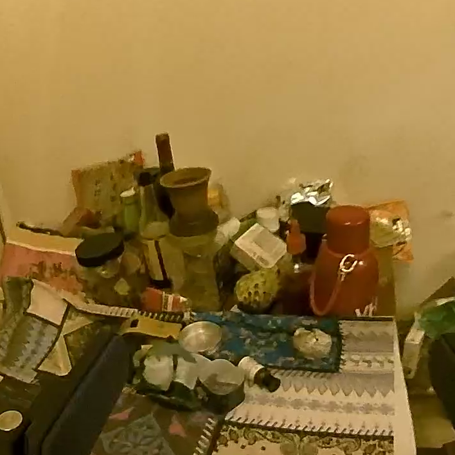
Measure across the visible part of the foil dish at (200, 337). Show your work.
True size ≈ 6.3 cm
Edge pixels: (179, 332), (219, 342)
Size in pixels = √((219 − 179)² + (342 − 332)²) = 41 px
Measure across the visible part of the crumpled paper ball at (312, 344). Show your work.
True size ≈ 5.5 cm
Edge pixels: (292, 343), (331, 345)
Size in pixels = √((331 − 292)² + (345 − 343)²) = 39 px
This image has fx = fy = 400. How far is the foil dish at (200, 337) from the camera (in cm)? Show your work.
Distance from the camera = focal length × true size ÷ size in pixels = 400 × 6.3 ÷ 41 = 61.5 cm
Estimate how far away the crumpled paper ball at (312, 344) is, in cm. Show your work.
Distance from the camera = focal length × true size ÷ size in pixels = 400 × 5.5 ÷ 39 = 56.4 cm
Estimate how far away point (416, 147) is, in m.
0.76
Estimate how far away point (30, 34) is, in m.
0.77
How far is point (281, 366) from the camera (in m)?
0.53
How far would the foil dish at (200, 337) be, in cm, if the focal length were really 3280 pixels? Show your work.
Distance from the camera = focal length × true size ÷ size in pixels = 3280 × 6.3 ÷ 41 = 504.0 cm
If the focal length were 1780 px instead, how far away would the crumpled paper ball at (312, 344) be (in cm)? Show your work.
Distance from the camera = focal length × true size ÷ size in pixels = 1780 × 5.5 ÷ 39 = 251.0 cm
